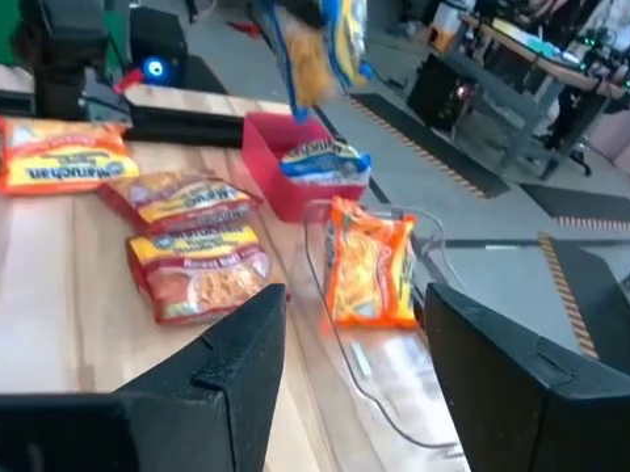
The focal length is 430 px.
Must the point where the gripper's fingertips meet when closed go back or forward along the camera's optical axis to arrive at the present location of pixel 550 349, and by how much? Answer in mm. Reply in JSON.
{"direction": "back", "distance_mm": 40}

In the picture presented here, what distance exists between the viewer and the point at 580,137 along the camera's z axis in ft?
10.822

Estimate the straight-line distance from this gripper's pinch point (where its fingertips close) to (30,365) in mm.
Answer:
328

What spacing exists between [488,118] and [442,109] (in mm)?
422

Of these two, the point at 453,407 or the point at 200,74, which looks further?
the point at 200,74

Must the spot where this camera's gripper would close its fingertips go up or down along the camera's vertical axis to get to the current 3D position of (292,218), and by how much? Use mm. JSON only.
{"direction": "up", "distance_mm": 41}

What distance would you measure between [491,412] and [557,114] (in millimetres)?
3911

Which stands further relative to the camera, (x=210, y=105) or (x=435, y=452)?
(x=210, y=105)

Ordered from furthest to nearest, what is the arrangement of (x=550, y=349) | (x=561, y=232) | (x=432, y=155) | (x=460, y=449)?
1. (x=432, y=155)
2. (x=561, y=232)
3. (x=460, y=449)
4. (x=550, y=349)

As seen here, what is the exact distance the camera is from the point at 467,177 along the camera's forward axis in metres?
3.042

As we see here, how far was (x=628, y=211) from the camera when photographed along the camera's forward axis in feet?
11.704

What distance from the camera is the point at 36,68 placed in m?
0.500

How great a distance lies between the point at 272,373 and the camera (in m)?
0.089

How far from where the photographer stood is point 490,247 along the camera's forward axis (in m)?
2.412

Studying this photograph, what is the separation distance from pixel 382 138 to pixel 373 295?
280.9cm

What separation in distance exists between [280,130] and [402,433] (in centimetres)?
46.2

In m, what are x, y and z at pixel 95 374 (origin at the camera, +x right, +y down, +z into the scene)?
(-0.173, 0.109, 0.340)

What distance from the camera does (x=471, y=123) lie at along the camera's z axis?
3613 mm

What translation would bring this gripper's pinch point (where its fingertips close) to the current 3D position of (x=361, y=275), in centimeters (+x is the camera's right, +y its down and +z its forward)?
(3.5, 2.3, 33.7)

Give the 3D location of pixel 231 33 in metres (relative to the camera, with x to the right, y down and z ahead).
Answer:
(-0.742, -1.813, 3.824)

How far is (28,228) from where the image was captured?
1.401 ft

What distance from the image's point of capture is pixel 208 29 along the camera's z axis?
367.3 centimetres

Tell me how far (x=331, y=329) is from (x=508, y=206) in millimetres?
2788

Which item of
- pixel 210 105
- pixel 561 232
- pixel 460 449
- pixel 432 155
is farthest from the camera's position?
pixel 432 155

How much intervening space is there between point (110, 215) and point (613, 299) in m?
2.755

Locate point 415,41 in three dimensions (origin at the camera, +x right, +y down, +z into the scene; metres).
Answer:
(1.328, -2.574, 5.592)

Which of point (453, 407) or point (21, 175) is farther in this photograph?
point (21, 175)
